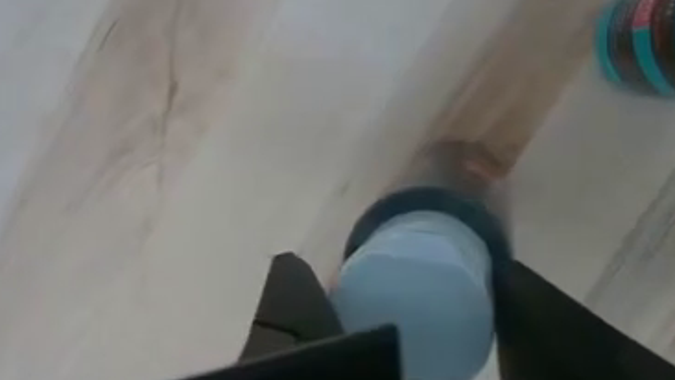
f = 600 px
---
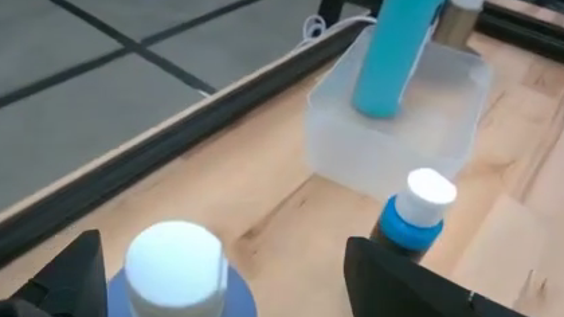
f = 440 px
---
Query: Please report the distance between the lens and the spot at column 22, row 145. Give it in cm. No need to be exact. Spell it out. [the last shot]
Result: One hundred forty-nine centimetres.
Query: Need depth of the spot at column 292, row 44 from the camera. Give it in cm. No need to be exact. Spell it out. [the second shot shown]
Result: Two hundred thirty-four centimetres.
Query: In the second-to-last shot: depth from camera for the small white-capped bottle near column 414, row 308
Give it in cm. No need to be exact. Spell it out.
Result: Nine centimetres.
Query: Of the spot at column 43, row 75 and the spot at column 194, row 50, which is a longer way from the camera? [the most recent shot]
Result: The spot at column 194, row 50.
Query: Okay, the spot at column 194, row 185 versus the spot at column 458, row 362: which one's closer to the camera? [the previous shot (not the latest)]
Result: The spot at column 458, row 362.
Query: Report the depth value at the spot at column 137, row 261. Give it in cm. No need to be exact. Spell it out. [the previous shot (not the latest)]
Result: Twenty-one centimetres.
